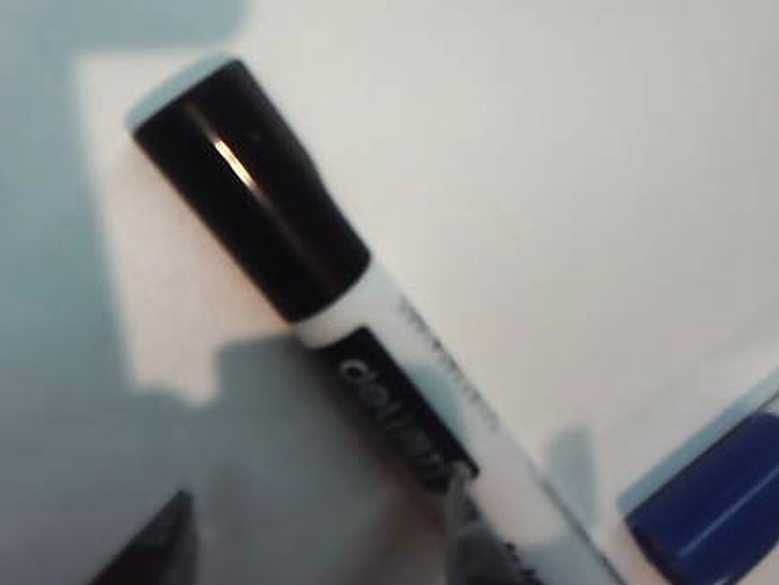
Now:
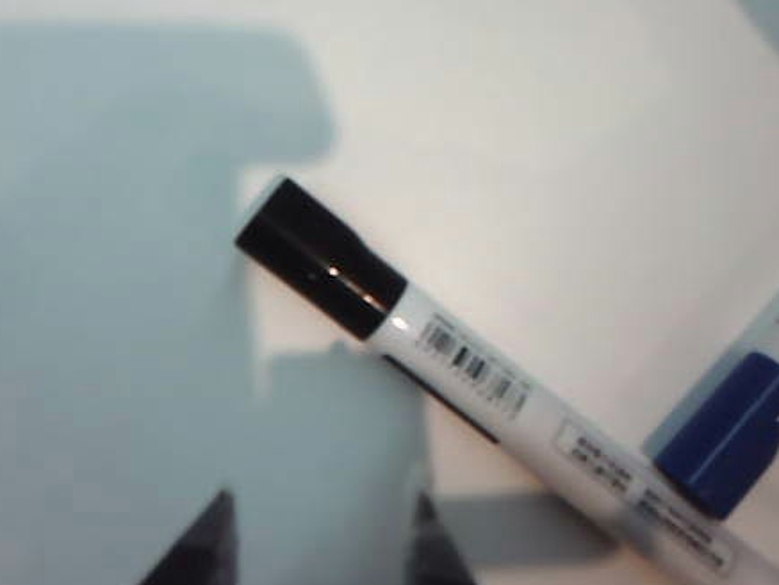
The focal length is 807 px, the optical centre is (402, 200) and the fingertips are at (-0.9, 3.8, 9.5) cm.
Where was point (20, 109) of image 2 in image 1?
out of view
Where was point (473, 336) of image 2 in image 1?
[437, 339]
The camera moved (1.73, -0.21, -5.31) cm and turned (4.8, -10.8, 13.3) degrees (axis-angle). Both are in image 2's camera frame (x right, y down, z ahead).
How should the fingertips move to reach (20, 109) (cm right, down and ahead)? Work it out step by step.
Match in image 1: out of view, so can't triangulate
Depth by eye ≈ 15.4 cm
Right of the camera = (x - centre x) · depth / focal length = (20 - 402) · 15.4 / 807 = -7.3 cm
Down from the camera = (y - centre y) · depth / focal length = (109 - 200) · 15.4 / 807 = -1.7 cm
From the fingertips = (right, down, depth) - fingertips = (-7.3, -1.7, 15.4) - (-0.9, 3.8, 9.5) = (-6.4, -5.5, 5.9) cm
Would the fingertips close on that exact spot? no
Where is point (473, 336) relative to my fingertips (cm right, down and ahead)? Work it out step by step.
Match in image 1: (437, 339)
Lens distortion: small
With the camera's turn undone = (437, 339) rotated by (-4.8, 10.8, -13.3) degrees = (634, 384)
Parallax in x = 634 - 473 = 161 px
Pixels from centre = 634 - 402 = 232 px
Depth = (focal length · move right - pixels from centre · move ahead) / parallax = (807 · 1.73 - 232 · (-5.31)) / 161 = (1396.11 - (-1231.92)) / 161 = 2628.03 / 161 = 16.3 cm
Right of the camera = (x - centre x) · depth / focal length = (473 - 402) · 16.3 / 807 = 1.4 cm
Down from the camera = (y - centre y) · depth / focal length = (336 - 200) · 16.3 / 807 = 2.7 cm
From the fingertips = (right, down, depth) - fingertips = (1.4, 2.7, 16.3) - (-0.9, 3.8, 9.5) = (2.3, -1.1, 6.8) cm
Would the fingertips close on that exact spot? no
